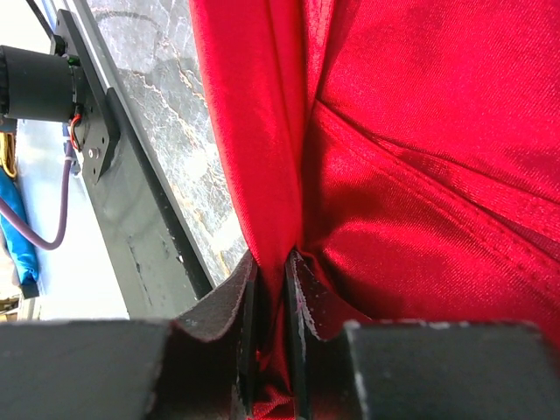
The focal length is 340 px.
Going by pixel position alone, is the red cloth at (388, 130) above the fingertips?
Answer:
yes
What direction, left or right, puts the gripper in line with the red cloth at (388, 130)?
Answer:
right
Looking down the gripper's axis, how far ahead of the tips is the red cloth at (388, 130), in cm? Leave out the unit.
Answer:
1.6
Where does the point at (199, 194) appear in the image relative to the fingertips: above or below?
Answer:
above
